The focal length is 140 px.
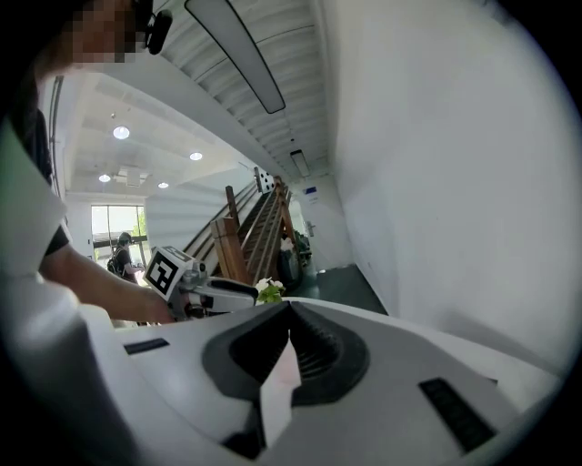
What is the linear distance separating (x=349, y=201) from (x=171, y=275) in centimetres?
217.6

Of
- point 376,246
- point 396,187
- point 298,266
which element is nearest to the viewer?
point 396,187

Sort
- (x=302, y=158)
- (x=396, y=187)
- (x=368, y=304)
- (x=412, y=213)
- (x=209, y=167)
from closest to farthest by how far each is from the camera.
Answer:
(x=412, y=213)
(x=396, y=187)
(x=368, y=304)
(x=302, y=158)
(x=209, y=167)

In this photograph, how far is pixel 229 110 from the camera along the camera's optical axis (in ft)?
4.13

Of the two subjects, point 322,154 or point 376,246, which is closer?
point 376,246

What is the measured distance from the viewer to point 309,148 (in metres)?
2.65

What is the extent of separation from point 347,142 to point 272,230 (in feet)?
5.71

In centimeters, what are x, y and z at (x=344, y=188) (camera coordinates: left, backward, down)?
(-86.3, -213.5, -72.2)

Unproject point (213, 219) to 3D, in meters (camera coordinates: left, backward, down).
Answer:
(1.797, -2.881, -0.290)

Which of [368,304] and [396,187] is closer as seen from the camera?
[396,187]

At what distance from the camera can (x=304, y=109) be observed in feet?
5.04

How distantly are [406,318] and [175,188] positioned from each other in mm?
3519

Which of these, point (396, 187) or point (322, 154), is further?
point (322, 154)

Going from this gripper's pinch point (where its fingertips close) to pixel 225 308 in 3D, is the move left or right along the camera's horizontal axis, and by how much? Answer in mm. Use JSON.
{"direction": "left", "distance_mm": 98}

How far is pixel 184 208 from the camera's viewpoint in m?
2.19

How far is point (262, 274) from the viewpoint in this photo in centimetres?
176.8

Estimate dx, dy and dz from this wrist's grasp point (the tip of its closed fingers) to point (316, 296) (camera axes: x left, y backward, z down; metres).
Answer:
(-0.411, -1.985, 0.981)

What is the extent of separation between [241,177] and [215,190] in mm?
1686

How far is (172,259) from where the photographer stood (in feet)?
0.56

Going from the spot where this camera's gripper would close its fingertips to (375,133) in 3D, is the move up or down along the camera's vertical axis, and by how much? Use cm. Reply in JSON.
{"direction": "up", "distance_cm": 64.2}

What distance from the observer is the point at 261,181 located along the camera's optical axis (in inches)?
240.50

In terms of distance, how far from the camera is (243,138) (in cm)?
170.8

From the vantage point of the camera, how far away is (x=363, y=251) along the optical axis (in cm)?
179.3

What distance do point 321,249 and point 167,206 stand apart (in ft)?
10.26

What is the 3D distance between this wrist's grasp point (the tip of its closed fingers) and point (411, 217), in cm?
74.4

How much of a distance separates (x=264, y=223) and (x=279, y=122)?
1.56 meters

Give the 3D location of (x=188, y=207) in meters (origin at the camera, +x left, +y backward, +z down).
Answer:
(2.013, -2.291, -0.479)
